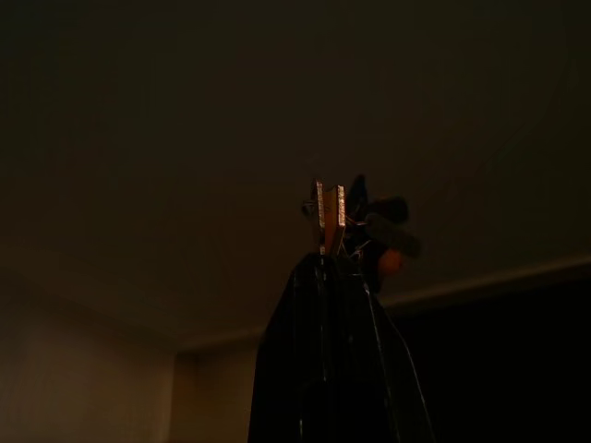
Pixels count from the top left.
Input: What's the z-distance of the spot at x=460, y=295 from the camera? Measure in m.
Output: Roughly 0.781 metres.
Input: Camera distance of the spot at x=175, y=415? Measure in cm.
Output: That's 83.1 centimetres.
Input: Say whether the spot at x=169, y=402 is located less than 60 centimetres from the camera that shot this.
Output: no
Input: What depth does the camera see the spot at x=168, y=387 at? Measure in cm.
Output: 84.3 centimetres from the camera.
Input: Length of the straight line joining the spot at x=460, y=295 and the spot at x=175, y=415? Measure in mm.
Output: Around 663 millimetres, point to point.
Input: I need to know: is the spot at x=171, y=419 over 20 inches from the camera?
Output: yes
